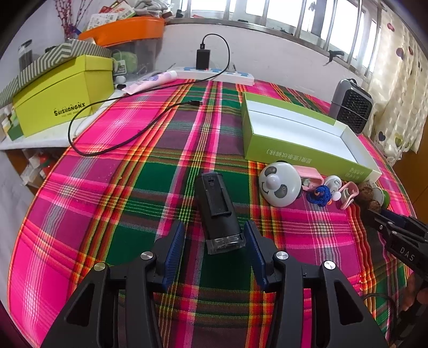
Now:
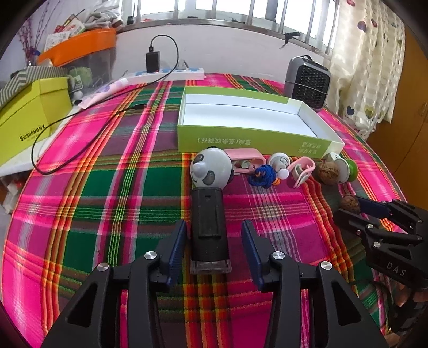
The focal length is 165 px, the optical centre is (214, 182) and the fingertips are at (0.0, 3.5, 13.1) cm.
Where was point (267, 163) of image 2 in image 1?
[324, 184]
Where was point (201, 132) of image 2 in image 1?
[272, 145]
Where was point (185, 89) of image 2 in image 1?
[243, 93]
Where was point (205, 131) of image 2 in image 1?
[275, 144]
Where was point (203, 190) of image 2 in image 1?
[272, 201]
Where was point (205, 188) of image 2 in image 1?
[275, 200]
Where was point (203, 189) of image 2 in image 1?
[273, 201]
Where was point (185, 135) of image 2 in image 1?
[257, 144]
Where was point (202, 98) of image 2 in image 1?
[261, 107]
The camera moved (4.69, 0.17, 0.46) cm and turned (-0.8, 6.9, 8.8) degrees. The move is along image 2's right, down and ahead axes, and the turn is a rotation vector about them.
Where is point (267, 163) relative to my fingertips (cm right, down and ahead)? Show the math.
Same point in image 1: (324, 184)
Lens distortion: too large to triangulate
Depth by eye: about 16.9 cm
Right of the camera: about 5.7 cm
Down from the camera: about -2.0 cm
From the fingertips = (right, down, depth) - fingertips = (5.7, -2.0, 16.9) - (0.0, 3.5, 13.1) = (5.7, -5.5, 3.8) cm
Between the fingers? no
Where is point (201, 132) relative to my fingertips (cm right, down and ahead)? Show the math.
Same point in image 1: (272, 145)
Lens distortion: too large to triangulate
Depth by eye: about 16.2 cm
Right of the camera = (x - centre x) * depth / focal length = (201 - 214) * 16.2 / 165 = -1.3 cm
Down from the camera = (y - centre y) * depth / focal length = (132 - 182) * 16.2 / 165 = -4.9 cm
From the fingertips = (right, down, depth) - fingertips = (-1.3, -4.9, 16.2) - (0.0, 3.5, 13.1) = (-1.3, -8.4, 3.1) cm
Between the fingers? no
